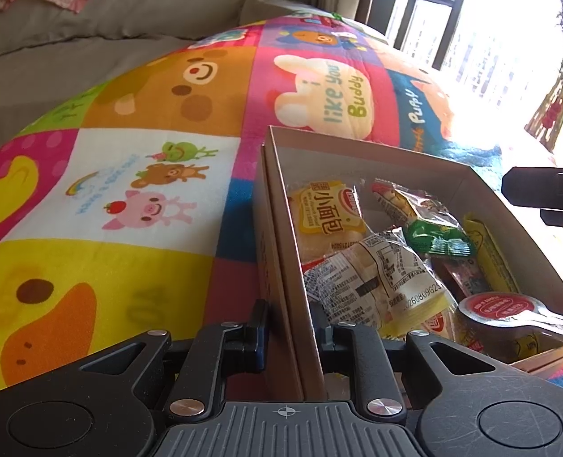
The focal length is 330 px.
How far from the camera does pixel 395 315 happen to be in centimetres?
14.5

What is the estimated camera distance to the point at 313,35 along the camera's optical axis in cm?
51.9

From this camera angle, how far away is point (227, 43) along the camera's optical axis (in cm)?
46.4

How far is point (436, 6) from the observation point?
2479 millimetres

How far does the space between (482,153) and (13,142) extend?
663 millimetres

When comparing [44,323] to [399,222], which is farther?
[399,222]

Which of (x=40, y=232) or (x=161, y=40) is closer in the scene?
(x=40, y=232)

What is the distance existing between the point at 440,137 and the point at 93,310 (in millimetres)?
450

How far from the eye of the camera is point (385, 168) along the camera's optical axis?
0.857ft

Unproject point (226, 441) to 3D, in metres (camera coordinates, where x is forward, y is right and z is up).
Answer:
(0.050, -0.010, -0.038)

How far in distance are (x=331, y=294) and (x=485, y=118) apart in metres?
0.504

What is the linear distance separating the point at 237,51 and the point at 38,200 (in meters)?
0.326

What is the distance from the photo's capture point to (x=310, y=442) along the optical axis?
0.164 ft

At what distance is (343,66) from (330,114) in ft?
0.345

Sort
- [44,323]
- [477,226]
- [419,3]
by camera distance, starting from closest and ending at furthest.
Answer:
[44,323]
[477,226]
[419,3]

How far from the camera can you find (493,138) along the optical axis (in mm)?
452

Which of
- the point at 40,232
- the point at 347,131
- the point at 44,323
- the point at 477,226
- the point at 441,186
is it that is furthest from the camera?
the point at 347,131

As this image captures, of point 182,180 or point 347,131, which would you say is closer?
point 182,180

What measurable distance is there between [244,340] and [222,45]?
482 mm

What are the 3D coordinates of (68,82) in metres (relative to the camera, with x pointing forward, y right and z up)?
(0.635, -0.517, 0.355)

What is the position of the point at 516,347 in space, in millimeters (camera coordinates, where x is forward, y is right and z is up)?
(152, 137, -70)

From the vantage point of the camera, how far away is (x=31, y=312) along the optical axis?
0.507ft

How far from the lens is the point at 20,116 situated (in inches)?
21.88
